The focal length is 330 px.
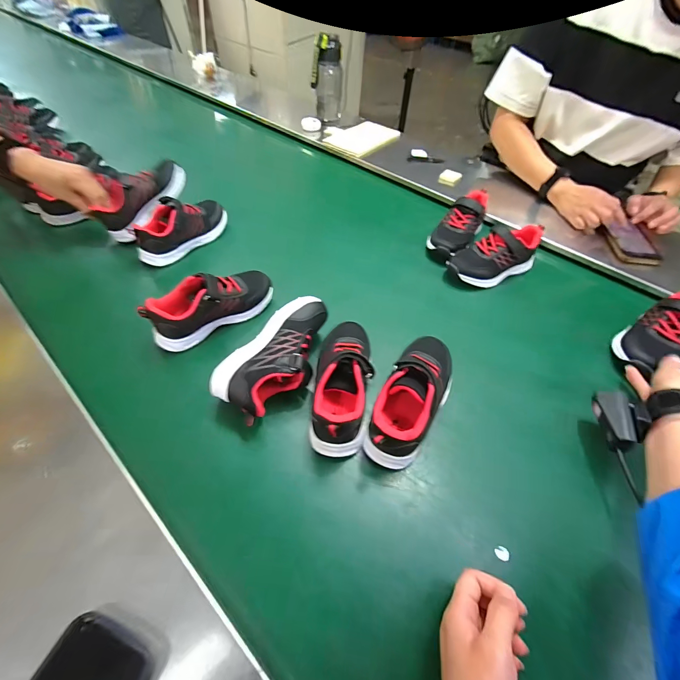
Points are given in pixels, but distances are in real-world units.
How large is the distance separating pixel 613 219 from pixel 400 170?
491mm

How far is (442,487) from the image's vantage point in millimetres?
379

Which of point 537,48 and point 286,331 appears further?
point 537,48

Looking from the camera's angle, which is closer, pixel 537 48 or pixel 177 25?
pixel 537 48

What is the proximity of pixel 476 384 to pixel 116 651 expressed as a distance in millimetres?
473

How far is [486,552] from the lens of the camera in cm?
34.3

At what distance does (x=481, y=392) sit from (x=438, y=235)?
1.072 ft

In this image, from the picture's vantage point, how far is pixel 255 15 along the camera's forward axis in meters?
1.83

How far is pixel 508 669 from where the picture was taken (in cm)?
21.9

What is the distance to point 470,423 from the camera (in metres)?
0.44

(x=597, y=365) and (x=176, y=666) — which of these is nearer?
(x=176, y=666)

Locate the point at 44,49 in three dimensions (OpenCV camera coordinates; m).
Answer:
(-1.669, -1.641, 1.839)

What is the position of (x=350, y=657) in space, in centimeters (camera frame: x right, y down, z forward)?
(0.9, 28.0, 28.7)

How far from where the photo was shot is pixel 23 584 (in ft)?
0.95

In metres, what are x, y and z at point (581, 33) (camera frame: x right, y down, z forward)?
(0.461, -0.584, 0.622)

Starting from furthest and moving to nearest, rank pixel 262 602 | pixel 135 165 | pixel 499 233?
pixel 135 165 → pixel 499 233 → pixel 262 602

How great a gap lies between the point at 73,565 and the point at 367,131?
107.6 centimetres

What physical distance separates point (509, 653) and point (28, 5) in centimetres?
298.4

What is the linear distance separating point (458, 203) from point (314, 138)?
20.35 inches

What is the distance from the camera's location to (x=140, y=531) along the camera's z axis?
32.4cm

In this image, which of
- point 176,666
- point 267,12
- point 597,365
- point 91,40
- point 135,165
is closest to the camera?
point 176,666

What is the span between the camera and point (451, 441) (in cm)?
42.3

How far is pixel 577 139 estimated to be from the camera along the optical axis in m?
0.72
